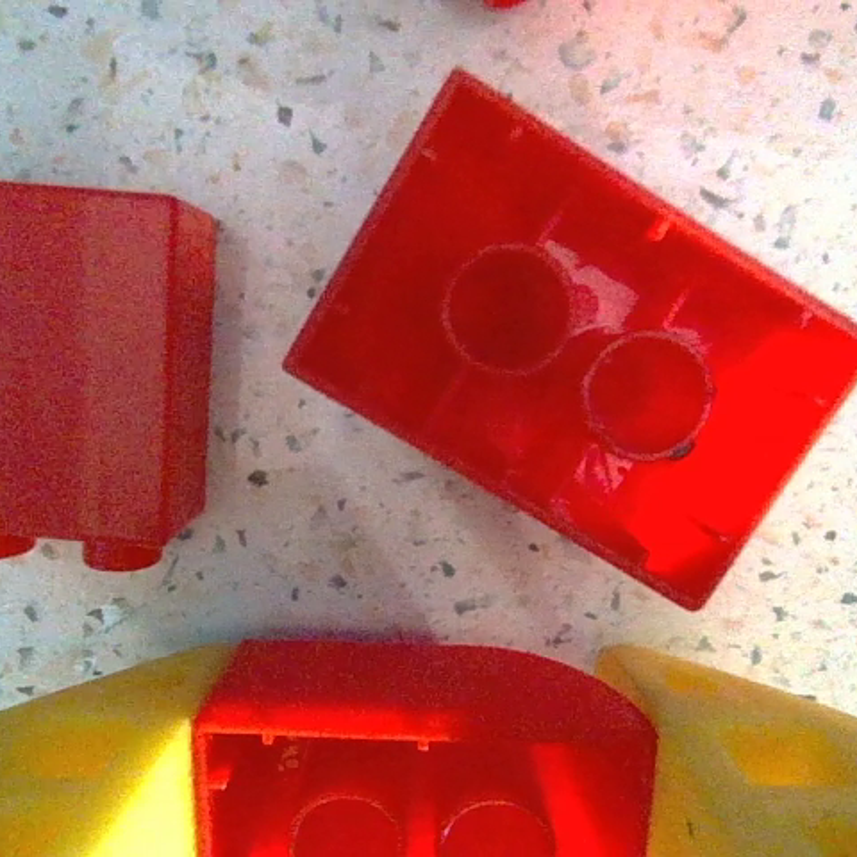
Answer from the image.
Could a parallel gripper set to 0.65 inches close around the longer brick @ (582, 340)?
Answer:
Nope
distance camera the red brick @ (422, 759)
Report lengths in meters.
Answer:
0.084 meters
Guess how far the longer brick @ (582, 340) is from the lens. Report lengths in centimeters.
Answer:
7.0 centimeters
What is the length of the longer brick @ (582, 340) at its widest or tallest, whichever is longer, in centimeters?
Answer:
4.8 centimeters
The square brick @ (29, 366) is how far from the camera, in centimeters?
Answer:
7.3 centimeters
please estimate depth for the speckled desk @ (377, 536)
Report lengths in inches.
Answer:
3.6 inches
